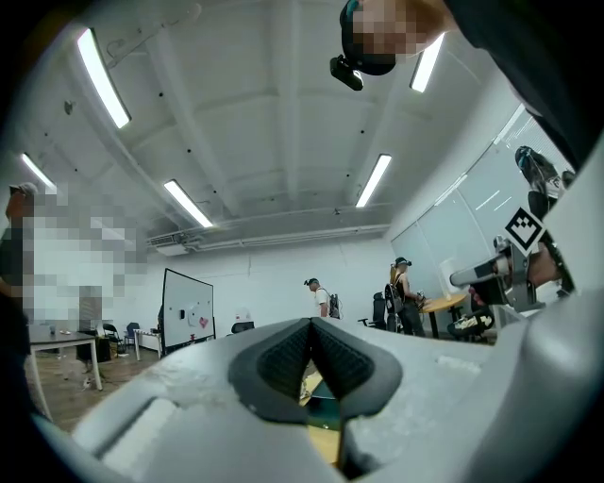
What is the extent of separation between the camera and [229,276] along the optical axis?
312.8cm

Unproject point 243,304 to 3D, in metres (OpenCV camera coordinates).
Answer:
(-1.384, 1.325, 2.894)

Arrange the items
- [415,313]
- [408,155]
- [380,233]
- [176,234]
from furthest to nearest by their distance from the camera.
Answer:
1. [380,233]
2. [176,234]
3. [408,155]
4. [415,313]

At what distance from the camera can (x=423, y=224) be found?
2.275 m

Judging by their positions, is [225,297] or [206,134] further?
[225,297]

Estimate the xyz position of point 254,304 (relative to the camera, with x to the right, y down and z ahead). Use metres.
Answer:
(-1.120, 1.312, 2.913)

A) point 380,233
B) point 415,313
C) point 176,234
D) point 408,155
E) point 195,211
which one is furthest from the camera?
point 380,233

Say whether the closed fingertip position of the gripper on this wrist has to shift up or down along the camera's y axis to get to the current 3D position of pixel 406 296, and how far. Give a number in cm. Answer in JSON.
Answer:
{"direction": "down", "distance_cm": 67.3}

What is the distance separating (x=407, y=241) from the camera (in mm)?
2770

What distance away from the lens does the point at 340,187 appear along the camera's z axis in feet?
10.382

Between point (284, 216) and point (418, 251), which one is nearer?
point (418, 251)

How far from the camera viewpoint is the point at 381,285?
10.273 ft

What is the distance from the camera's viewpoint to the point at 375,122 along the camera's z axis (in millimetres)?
1707

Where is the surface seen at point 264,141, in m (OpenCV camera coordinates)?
(-0.660, -1.714, 1.978)

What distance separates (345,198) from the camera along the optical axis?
11.615ft

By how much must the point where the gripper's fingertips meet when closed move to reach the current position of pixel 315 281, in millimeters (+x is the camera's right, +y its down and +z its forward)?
(184, 602, 2381)

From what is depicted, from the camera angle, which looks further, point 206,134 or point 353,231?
point 353,231

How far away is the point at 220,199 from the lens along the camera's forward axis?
9.245 feet

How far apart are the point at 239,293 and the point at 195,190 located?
2446 millimetres

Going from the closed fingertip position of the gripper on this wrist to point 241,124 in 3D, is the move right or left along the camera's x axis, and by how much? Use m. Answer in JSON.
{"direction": "left", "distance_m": 0.962}

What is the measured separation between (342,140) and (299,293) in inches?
124.38

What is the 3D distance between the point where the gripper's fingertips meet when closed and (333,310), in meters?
2.305

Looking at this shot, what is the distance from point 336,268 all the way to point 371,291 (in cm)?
100.6

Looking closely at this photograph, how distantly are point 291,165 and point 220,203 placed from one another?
1.839m

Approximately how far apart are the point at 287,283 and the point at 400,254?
2.776 meters

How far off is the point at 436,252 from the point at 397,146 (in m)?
2.110

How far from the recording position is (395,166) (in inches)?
100.14
